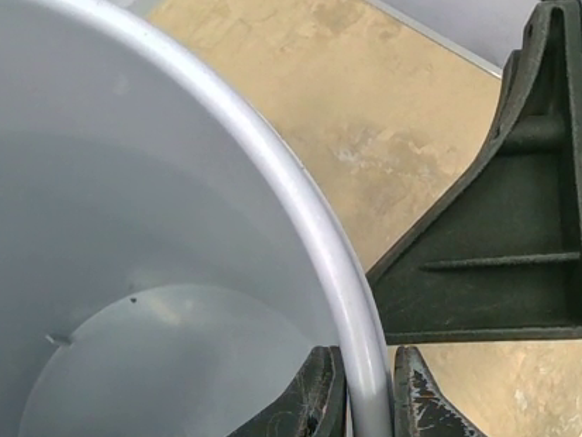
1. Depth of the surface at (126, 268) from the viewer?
Approximately 22.9 centimetres
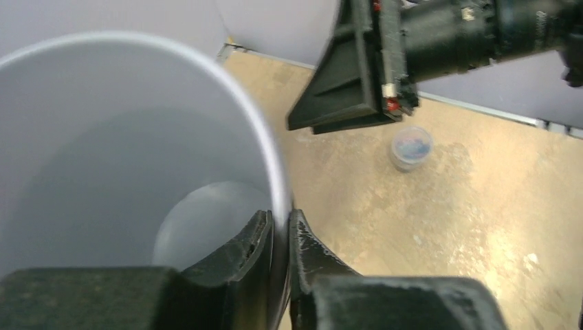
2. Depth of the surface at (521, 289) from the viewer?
Approximately 39.3 centimetres
